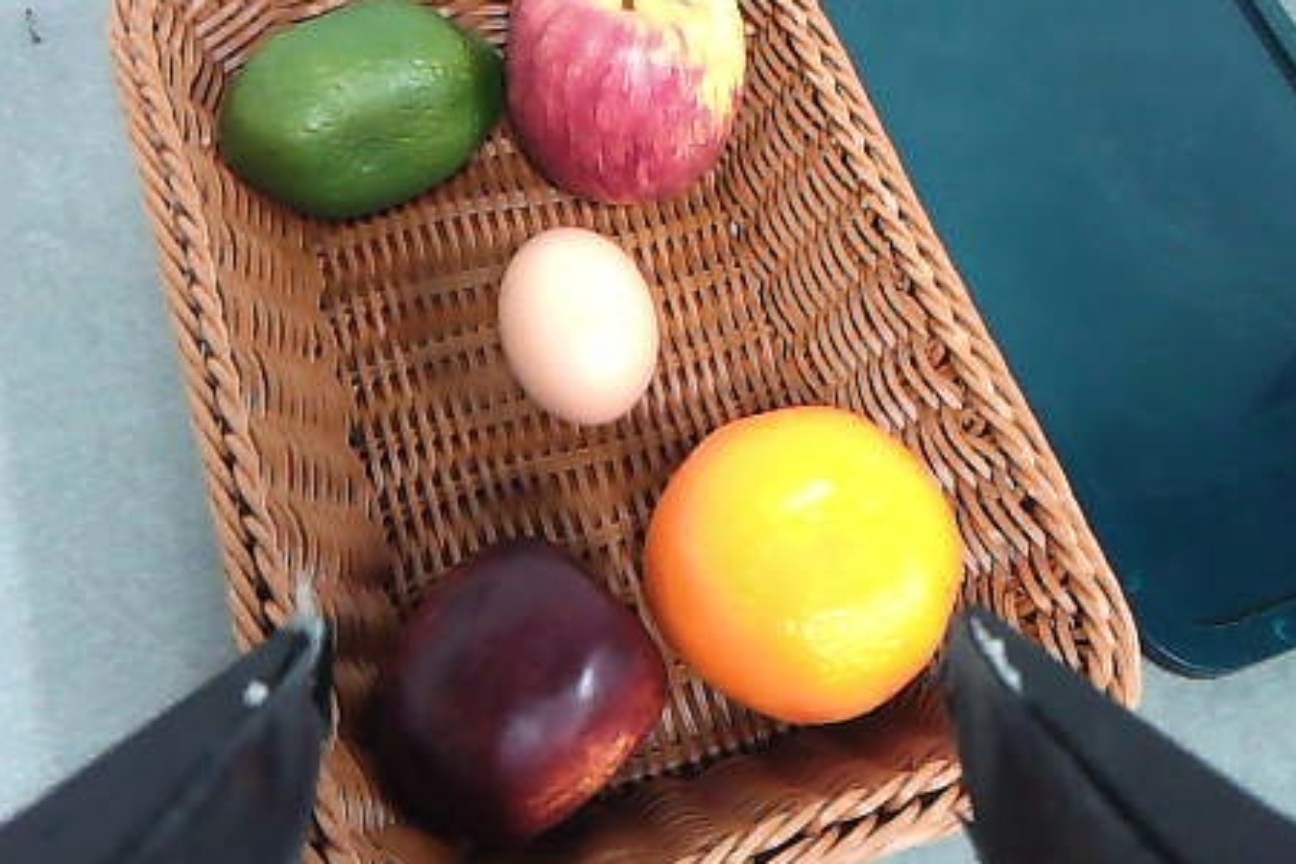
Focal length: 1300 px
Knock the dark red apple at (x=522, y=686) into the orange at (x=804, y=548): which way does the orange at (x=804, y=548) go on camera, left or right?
Right.

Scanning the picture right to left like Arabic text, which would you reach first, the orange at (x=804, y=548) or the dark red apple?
The orange.

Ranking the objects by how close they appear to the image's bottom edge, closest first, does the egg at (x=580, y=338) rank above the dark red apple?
No.

